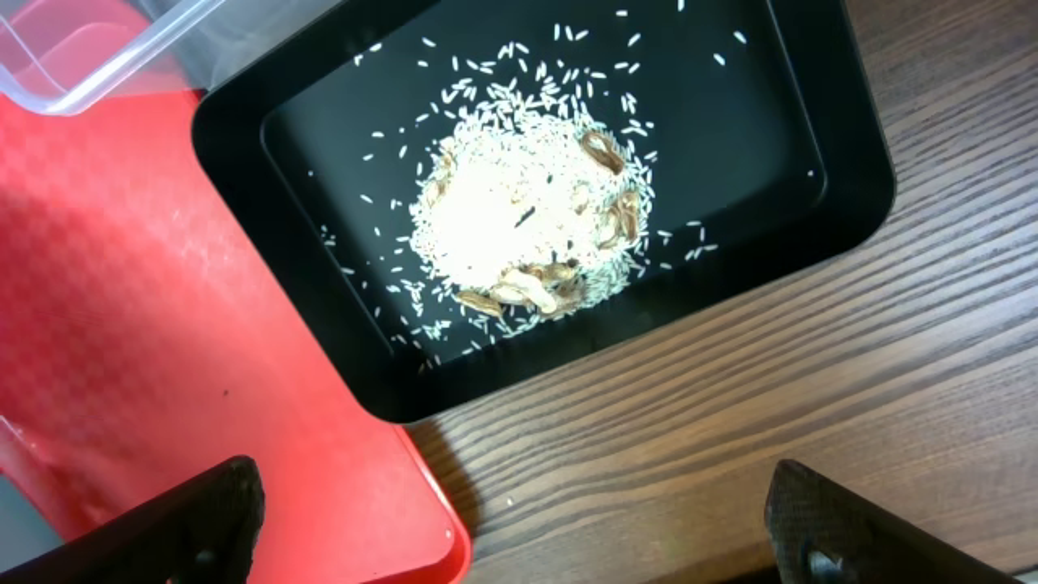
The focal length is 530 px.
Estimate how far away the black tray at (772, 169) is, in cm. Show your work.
Real span ≈ 27.0 cm
Opposite edges: (264, 256), (850, 30)
Span in pixels = √((850 − 264)² + (256 − 30)²) = 628 px
Distance = focal length × real span ÷ span in pixels = 530 × 27.0 ÷ 628 = 22.8 cm
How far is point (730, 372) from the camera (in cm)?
29.3
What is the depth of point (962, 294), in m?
0.262
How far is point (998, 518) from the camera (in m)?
0.305
